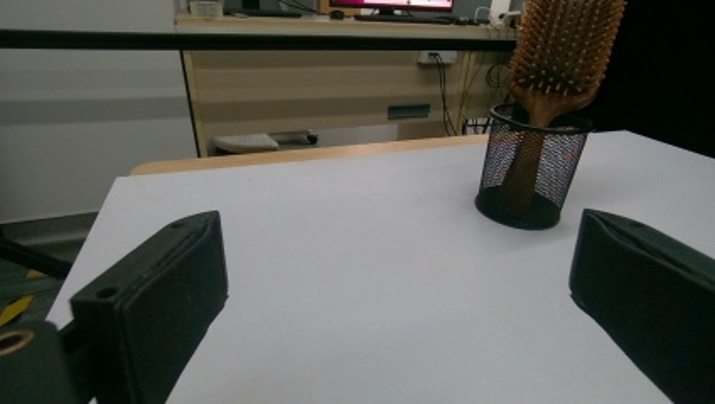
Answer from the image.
<question>the depth at the cup at x=533, y=165?</question>
<answer>317 mm</answer>
<question>Estimate the distance that separates the point at x=675, y=214 and the point at x=429, y=332.</question>
<answer>335 mm</answer>
<question>Could you figure out which of the point at x=425, y=255 and the point at x=159, y=130 is farther away?</question>
<answer>the point at x=159, y=130</answer>
<question>Given 100 mm, is the point at x=429, y=332 nearer the camera than that?</question>
<answer>nope</answer>
